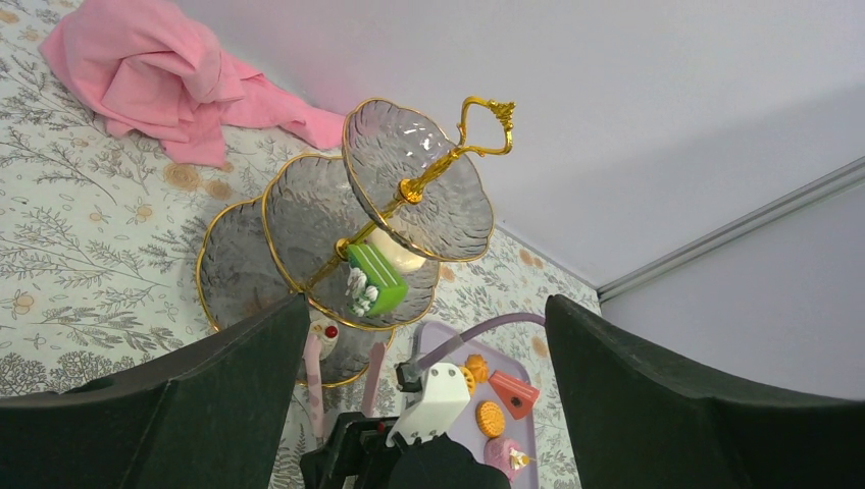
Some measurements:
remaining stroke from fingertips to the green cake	145 mm.
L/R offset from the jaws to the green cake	49 mm to the left.
